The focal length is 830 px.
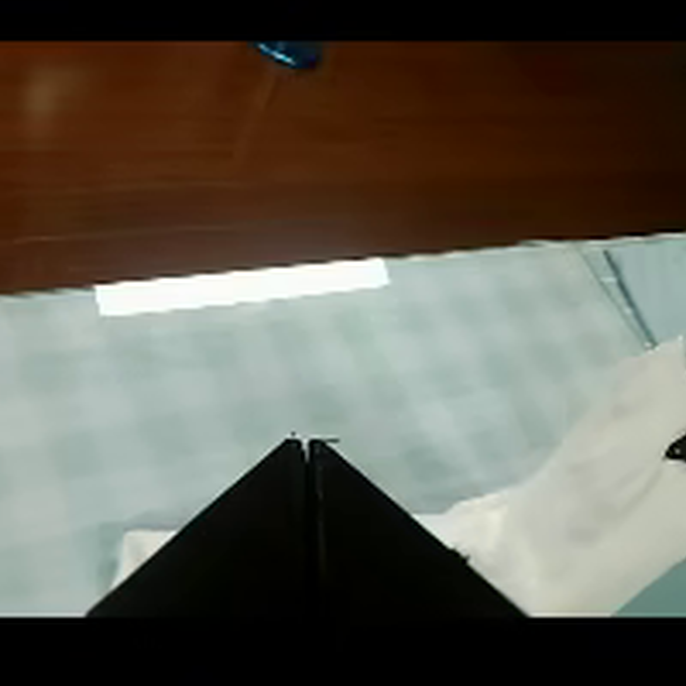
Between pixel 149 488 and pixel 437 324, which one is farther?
pixel 437 324

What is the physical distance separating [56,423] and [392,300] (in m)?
0.372

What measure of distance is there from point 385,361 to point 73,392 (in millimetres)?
303

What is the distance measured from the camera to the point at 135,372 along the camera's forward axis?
26.97 inches

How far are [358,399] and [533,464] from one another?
0.629ft

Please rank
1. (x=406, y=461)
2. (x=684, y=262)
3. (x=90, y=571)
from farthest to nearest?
1. (x=684, y=262)
2. (x=406, y=461)
3. (x=90, y=571)

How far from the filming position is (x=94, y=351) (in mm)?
678

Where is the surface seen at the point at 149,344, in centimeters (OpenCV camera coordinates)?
(-16.7, 0.1, 70.4)

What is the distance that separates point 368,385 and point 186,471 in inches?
8.10

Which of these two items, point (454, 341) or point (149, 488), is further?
point (454, 341)

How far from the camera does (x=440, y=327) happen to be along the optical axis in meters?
0.869

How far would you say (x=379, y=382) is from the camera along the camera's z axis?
0.793 meters

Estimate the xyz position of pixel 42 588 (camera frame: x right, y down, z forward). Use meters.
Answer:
(-0.209, 0.171, 0.567)

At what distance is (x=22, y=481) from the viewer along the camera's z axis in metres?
0.598

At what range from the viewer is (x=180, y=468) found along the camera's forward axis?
2.156ft

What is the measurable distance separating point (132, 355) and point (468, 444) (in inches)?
12.96

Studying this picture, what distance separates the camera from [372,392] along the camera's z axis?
0.783m

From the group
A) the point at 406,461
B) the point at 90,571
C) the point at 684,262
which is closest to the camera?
the point at 90,571

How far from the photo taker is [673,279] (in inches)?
43.08

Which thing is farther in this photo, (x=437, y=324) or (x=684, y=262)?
(x=684, y=262)

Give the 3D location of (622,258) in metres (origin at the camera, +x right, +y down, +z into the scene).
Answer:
(0.359, -0.108, 1.072)

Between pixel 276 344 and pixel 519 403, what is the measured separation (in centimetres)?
27.0

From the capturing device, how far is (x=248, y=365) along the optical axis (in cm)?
73.8
